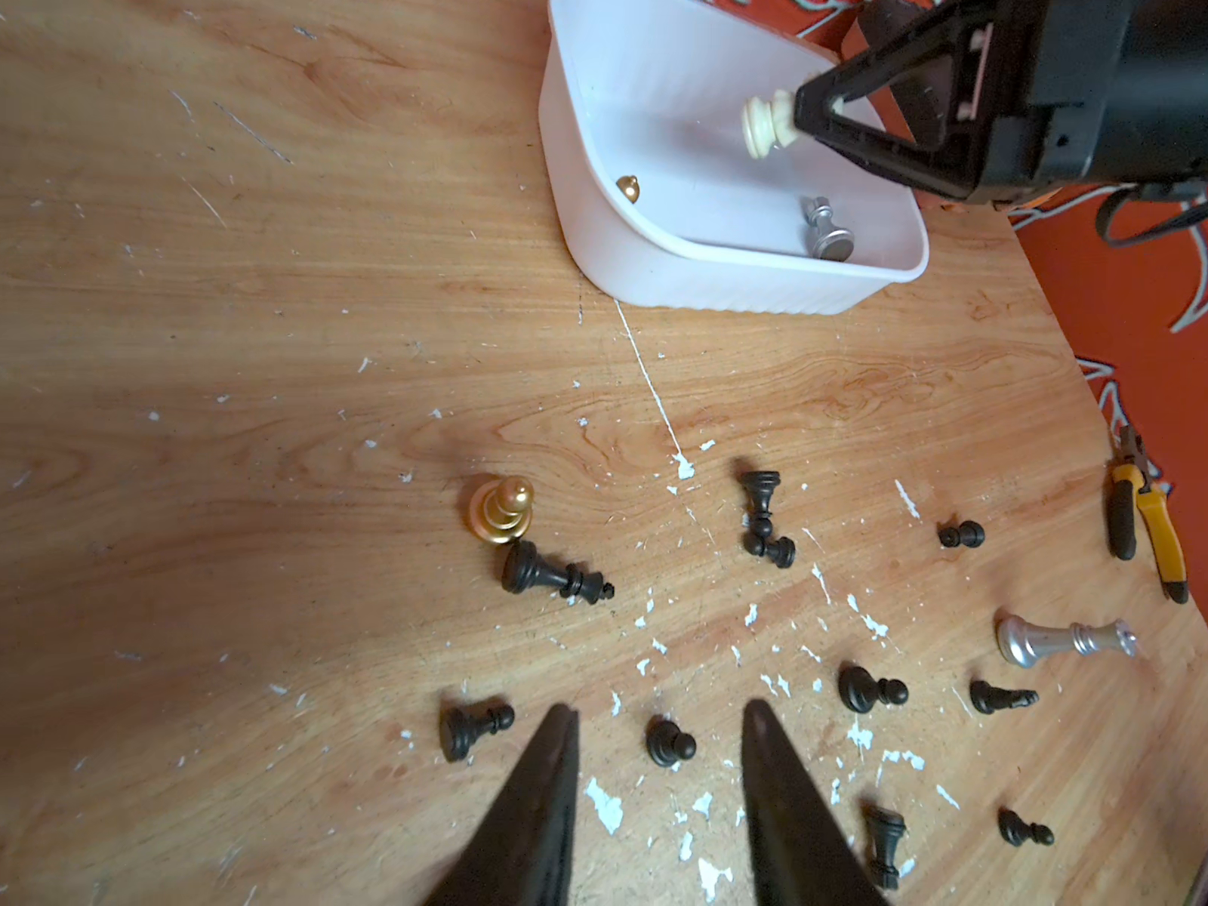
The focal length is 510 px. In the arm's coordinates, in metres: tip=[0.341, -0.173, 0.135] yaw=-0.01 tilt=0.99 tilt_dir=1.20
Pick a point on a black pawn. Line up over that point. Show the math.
Black pawn: pixel (670, 742)
Going straight down, the gripper lands at: (511, 706)
Gap right in the image: about 0.063 m
Gap up in the image: about -0.013 m
Image right, in the arm's axes = (cos(yaw), sin(yaw)) = (cos(-0.01), sin(-0.01)) = (1.000, -0.010)
Image up, in the arm's axes = (-sin(yaw), cos(yaw)) = (0.010, 1.000)
Move = gap right * image right + gap up * image up = 0.063 * (1.000, -0.010) + (-0.013) * (0.010, 1.000) = (0.063, -0.014) m
New position = tip + move = (0.341, -0.173) + (0.063, -0.014) = (0.404, -0.187) m
Length of the move = sqrt(0.063^2 + (-0.014)^2) = 0.065 m
Lined up already (within 0.02 m)? 0.065 >= 0.02, so no
